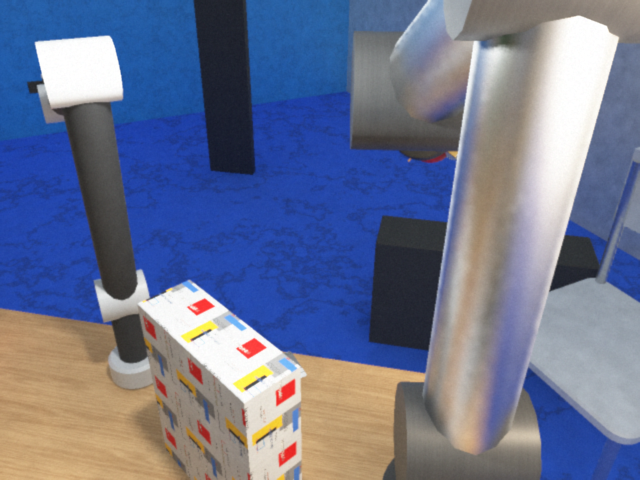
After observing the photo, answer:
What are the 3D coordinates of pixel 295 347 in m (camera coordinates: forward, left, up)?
(2.021, 0.086, -0.379)

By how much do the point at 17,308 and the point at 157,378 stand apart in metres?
1.883

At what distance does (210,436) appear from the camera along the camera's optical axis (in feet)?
1.770

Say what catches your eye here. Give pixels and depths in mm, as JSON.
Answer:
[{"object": "box", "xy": [221, 390], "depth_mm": 478}]

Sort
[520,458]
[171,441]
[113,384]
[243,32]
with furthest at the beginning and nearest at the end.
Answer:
[243,32]
[113,384]
[171,441]
[520,458]

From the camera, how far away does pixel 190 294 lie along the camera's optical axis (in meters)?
0.571

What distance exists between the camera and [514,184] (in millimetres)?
359

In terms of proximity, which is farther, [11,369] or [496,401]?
[11,369]

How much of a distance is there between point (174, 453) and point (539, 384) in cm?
153.2

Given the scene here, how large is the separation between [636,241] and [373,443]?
7.447ft

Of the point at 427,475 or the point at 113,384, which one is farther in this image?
the point at 113,384

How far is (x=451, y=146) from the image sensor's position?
0.516 meters

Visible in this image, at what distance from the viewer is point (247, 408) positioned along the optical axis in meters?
0.458

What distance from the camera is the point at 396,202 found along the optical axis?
9.722 feet

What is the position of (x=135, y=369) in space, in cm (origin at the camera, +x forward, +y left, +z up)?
(73.8, 23.8, -16.7)

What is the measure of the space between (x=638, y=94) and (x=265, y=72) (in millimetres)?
2597

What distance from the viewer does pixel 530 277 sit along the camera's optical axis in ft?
1.301

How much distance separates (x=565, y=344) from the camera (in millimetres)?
1365
